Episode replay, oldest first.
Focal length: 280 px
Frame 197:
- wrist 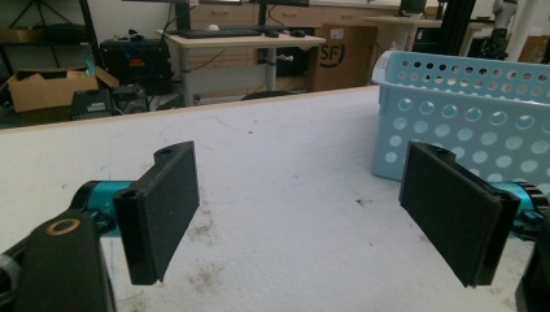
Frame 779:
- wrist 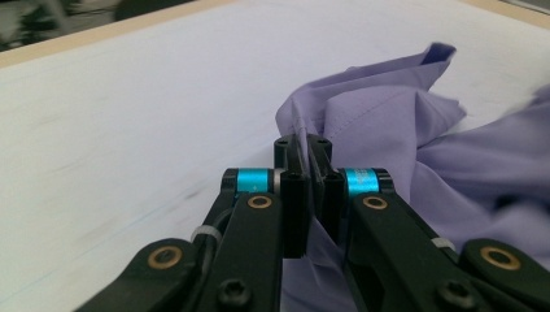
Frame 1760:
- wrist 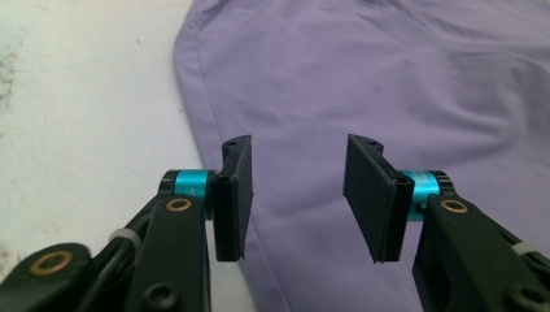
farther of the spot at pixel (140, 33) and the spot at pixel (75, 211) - the spot at pixel (140, 33)
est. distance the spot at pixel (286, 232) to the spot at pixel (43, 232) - 11cm
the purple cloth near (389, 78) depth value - 21cm
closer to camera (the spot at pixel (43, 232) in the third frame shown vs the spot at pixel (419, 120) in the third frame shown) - the spot at pixel (43, 232) in the third frame shown
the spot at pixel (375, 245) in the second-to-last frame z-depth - 6cm
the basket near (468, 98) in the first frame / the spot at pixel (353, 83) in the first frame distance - 269cm
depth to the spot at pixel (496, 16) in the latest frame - 30cm
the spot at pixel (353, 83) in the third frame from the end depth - 273cm
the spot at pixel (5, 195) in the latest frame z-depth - 13cm
